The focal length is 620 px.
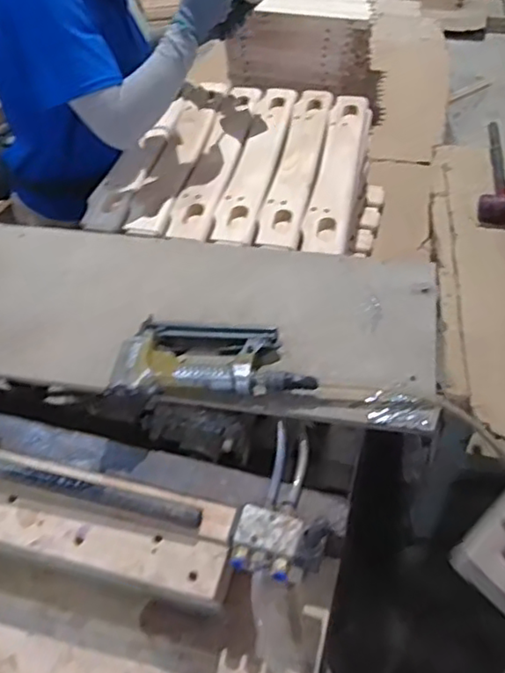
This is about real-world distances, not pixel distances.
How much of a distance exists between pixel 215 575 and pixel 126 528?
11.9 cm

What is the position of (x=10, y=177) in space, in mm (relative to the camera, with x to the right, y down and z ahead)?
(-492, -327, 1267)

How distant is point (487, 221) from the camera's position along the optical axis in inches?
44.89

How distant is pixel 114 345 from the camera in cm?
83.5

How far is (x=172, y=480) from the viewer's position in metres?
0.770

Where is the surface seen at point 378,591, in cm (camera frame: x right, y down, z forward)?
(28.2, 56.5, 143.6)

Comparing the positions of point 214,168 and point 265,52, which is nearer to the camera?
point 214,168

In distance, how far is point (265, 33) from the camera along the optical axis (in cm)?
138.0

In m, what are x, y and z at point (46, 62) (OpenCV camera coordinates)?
(-0.326, -0.433, 0.961)

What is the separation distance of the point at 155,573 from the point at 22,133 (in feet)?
2.765

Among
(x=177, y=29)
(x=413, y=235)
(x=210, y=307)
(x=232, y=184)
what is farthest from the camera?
(x=413, y=235)

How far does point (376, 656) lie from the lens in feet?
4.649

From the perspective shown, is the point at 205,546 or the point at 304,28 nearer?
the point at 205,546

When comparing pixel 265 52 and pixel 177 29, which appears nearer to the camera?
pixel 177 29

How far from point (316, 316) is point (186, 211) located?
335 millimetres

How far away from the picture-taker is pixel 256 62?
1.426 meters

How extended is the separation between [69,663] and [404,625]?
910 millimetres

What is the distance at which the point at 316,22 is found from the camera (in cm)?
134.3

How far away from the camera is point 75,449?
2.601 feet

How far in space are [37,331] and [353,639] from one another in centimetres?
101.4

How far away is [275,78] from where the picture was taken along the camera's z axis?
144.8 cm

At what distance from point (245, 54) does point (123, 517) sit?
3.625 ft

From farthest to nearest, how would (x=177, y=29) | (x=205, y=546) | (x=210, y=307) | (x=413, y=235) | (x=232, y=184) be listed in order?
(x=413, y=235) > (x=232, y=184) > (x=177, y=29) > (x=210, y=307) > (x=205, y=546)
